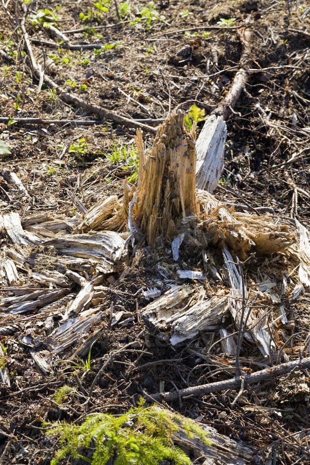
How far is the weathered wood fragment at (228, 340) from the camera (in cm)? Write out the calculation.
Endpoints: (224, 329), (228, 355)
Physical span ≈ 18.4 cm
Span in pixels = √((228 − 224)² + (355 − 329)²) = 26 px
Focal length ≈ 410 px
Distance from the camera = focal length × physical span ÷ span in pixels = 410 × 18.4 ÷ 26 = 290.2 cm
